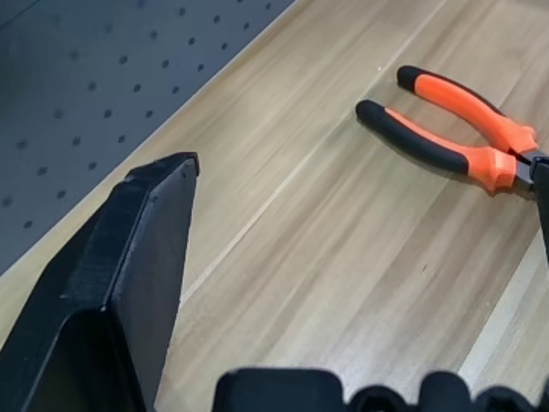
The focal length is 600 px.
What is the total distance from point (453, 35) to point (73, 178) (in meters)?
0.27

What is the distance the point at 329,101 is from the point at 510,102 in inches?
4.53

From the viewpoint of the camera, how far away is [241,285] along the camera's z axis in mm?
327

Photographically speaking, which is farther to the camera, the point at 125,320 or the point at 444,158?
the point at 444,158

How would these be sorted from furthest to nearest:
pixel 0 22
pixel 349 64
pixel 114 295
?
pixel 349 64 > pixel 0 22 > pixel 114 295

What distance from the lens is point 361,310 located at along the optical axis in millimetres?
309

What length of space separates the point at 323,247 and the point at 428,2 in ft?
0.70

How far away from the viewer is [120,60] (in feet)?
1.11

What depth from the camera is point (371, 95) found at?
383 millimetres

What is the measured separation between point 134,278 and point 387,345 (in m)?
0.22

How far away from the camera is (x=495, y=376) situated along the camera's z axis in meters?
0.28

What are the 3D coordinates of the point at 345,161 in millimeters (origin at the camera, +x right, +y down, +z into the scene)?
(43, -27, 358)

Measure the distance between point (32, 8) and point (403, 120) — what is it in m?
0.20

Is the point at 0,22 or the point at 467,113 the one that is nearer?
the point at 0,22

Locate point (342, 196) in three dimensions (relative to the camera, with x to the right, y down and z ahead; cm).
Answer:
(3.9, -0.6, 34.6)

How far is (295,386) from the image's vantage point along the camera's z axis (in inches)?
2.50

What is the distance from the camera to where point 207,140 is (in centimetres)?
38.2

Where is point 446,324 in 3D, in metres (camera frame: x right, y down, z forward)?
(0.085, 0.058, 0.297)

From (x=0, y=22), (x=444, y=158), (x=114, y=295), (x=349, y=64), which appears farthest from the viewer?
(x=349, y=64)

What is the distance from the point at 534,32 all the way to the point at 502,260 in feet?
0.59

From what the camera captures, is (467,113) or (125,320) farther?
(467,113)

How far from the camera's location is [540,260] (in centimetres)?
30.6

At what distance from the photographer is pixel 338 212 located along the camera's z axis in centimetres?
34.1
